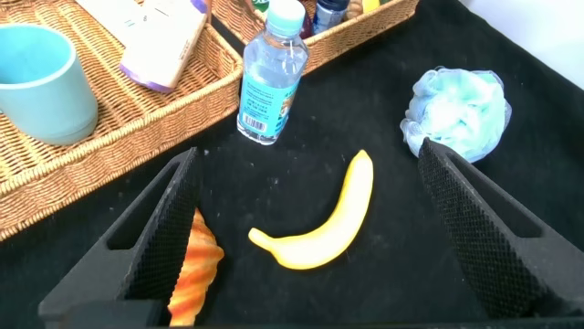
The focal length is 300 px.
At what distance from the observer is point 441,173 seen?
0.349ft

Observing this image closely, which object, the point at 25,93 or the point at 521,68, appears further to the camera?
the point at 521,68

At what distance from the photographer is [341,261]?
32.4 centimetres

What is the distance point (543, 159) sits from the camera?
0.471 metres

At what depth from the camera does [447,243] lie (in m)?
0.360

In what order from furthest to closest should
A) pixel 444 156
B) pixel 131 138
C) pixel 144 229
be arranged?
pixel 131 138, pixel 444 156, pixel 144 229

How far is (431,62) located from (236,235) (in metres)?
0.469

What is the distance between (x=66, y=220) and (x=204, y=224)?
0.450 feet

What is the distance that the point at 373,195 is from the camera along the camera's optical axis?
37.5cm

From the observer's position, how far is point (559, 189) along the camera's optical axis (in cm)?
44.7

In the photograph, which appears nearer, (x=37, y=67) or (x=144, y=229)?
(x=144, y=229)

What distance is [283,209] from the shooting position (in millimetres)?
342

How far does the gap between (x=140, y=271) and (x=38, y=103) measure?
268 mm

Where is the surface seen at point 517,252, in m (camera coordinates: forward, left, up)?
(0.072, -0.057, -0.022)

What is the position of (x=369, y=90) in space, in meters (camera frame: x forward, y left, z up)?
(0.467, -0.131, 0.114)

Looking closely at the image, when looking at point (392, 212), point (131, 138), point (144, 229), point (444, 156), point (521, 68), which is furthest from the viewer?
point (521, 68)

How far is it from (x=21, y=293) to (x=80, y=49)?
0.970 ft

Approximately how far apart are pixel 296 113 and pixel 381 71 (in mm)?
188

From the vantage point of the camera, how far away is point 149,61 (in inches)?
12.76

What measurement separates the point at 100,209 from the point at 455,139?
41.2cm

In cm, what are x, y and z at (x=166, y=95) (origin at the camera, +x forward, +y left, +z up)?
(38.0, 15.5, 8.8)

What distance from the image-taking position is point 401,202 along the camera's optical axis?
378 mm

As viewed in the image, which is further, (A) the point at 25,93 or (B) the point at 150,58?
(B) the point at 150,58
